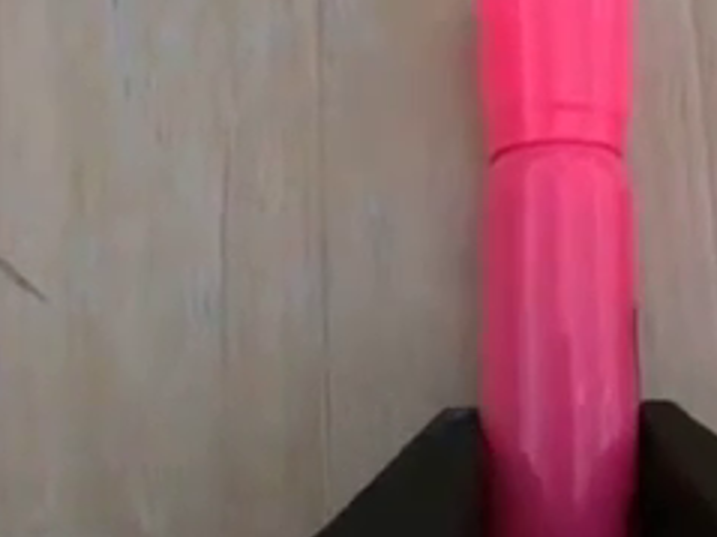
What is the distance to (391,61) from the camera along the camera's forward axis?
12.3 cm

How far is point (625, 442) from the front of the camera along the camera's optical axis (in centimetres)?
9.4

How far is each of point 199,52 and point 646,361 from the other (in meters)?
0.067

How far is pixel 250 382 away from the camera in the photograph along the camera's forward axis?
4.62 inches

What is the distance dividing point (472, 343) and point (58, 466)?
0.050 meters

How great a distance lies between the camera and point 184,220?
0.395 ft

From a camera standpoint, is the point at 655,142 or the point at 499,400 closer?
the point at 499,400

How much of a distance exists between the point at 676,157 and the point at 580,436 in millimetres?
44

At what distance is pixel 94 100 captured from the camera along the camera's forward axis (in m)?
0.123

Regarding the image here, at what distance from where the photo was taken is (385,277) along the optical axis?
0.389 feet

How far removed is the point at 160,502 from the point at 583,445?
0.168ft

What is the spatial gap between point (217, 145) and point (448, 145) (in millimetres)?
28

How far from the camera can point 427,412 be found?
116 millimetres

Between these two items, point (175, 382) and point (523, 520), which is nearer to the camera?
point (523, 520)

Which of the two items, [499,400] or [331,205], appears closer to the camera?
[499,400]

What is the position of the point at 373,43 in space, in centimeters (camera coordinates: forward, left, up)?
(12.3, -0.2, 2.8)

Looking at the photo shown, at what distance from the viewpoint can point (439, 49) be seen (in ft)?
0.403

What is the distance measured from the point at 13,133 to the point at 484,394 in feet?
0.218

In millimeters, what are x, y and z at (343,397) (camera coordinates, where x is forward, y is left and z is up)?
(116, 1, -15)

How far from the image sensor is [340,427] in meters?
0.116

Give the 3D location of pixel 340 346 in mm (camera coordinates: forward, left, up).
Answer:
(117, 2, -9)
